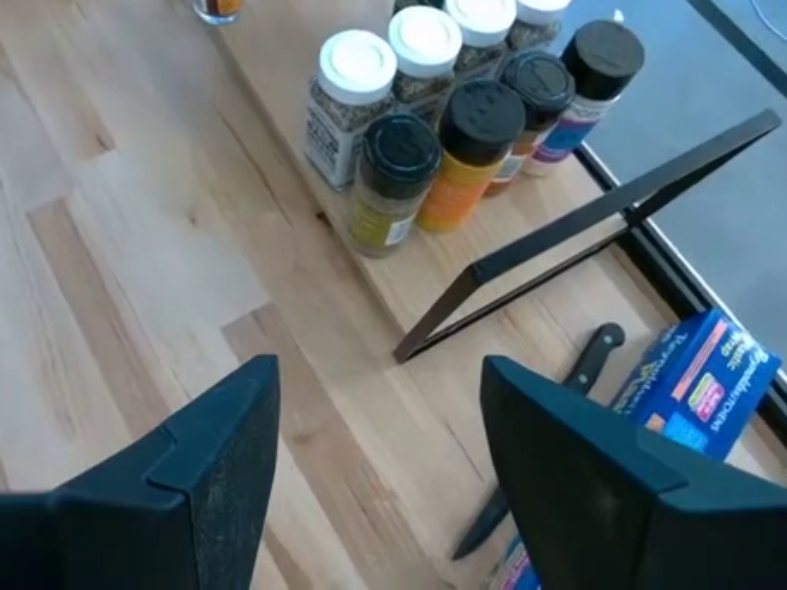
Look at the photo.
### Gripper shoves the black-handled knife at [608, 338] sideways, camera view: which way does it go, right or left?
Right.

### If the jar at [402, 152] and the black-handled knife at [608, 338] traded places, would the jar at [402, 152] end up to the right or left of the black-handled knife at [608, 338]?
Right.

